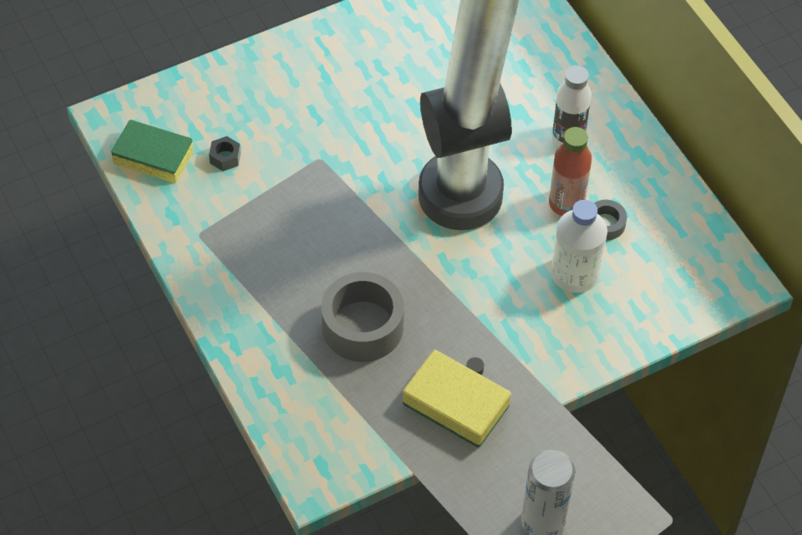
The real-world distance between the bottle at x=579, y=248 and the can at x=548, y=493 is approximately 0.36 m.
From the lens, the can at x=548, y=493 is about 2.15 m away.
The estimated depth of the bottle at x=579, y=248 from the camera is 2.37 m.
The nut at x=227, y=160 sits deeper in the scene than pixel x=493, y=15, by 0.43 m.
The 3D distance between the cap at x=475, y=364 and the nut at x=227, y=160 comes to 0.45 m.
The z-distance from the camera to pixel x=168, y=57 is 3.55 m.
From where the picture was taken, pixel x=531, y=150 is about 2.58 m away.
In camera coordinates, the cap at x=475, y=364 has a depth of 2.37 m.
